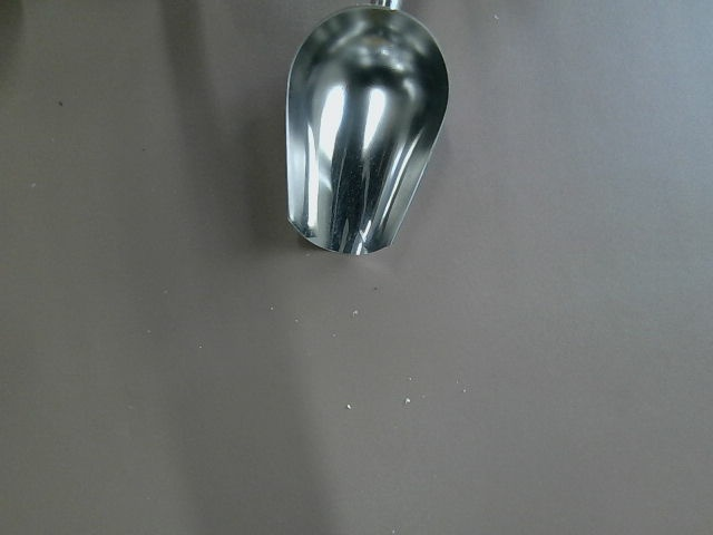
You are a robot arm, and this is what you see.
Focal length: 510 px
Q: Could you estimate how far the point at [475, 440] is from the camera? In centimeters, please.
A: The point at [475, 440] sits about 34.5 centimeters away.
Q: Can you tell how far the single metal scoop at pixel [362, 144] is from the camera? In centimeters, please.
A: Around 32.4 centimeters.
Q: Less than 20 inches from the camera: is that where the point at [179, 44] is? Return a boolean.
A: True
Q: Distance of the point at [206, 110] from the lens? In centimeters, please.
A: About 34.9 centimeters.
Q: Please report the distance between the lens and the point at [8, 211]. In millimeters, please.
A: 348 millimeters from the camera.
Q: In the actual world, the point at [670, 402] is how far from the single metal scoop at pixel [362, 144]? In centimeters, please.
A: About 26.8 centimeters, straight-line.
